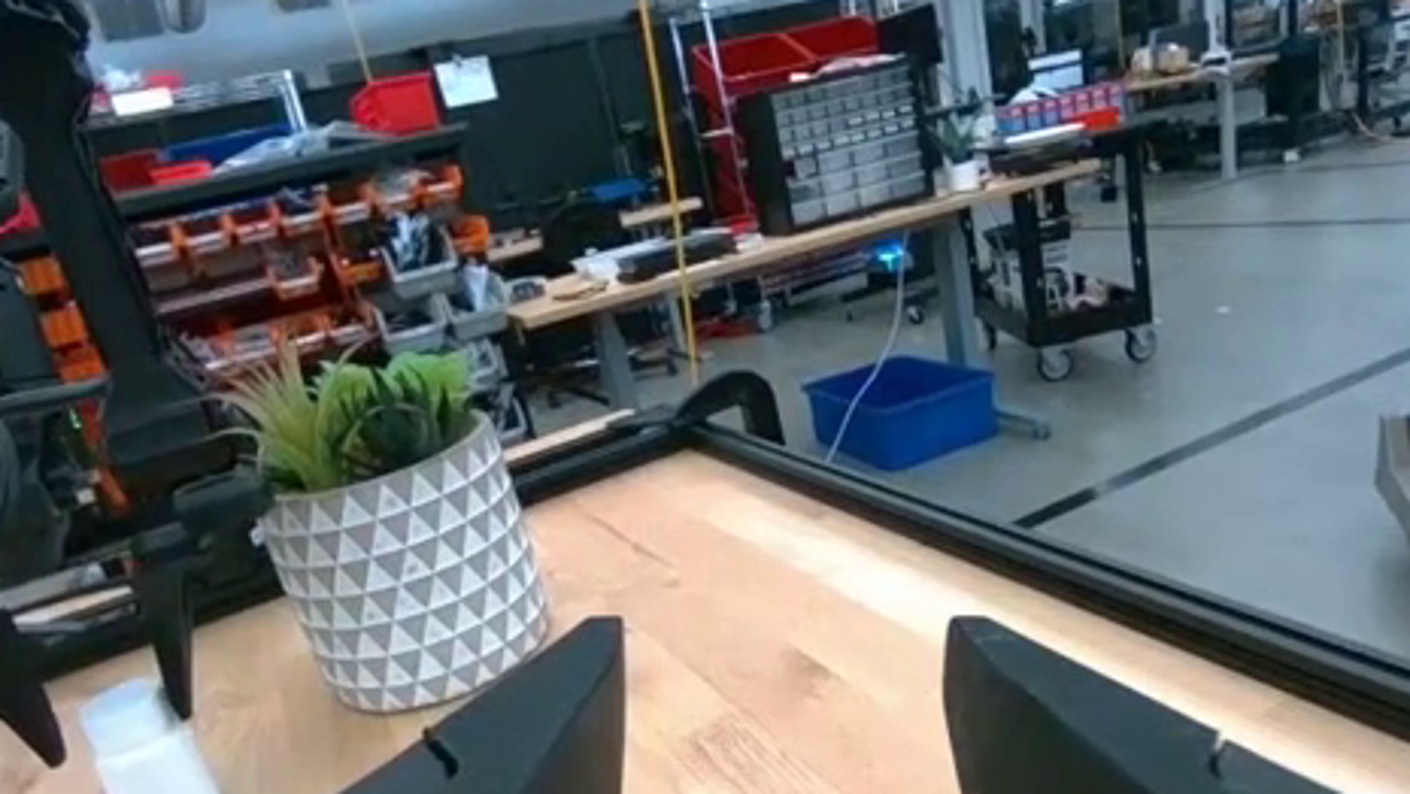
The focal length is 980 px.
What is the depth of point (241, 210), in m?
2.027
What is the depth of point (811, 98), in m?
2.485
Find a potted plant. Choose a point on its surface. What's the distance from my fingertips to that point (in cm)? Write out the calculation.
Where the fingertips would meet: pixel (782, 651), depth ≈ 10.9 cm
Potted plant: pixel (395, 537), depth ≈ 46.9 cm
Ahead = object depth - fingertip depth = 46.9 - 10.9 = 36.0 cm
Right of the fingertips ≈ -15.0 cm
Down from the fingertips ≈ 0.7 cm
Total distance = sqrt(ahead^2 + right^2 + down^2) = sqrt(36.0^2 + (-15.0)^2 + 0.7^2) = 39.0 cm
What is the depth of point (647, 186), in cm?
362.1
